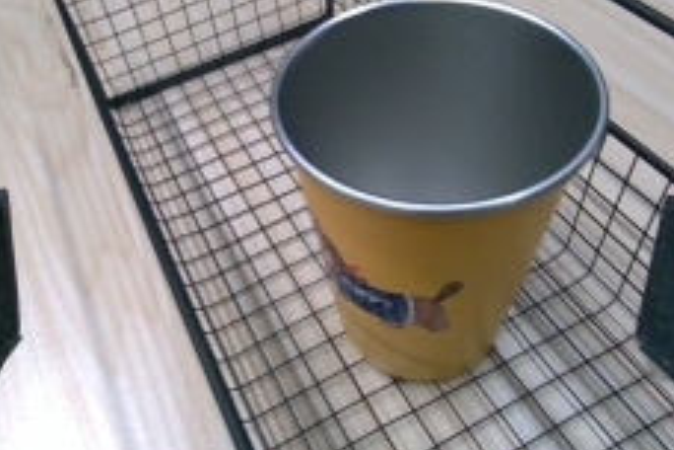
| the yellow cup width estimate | 7.8 cm |
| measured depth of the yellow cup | 21.9 cm |
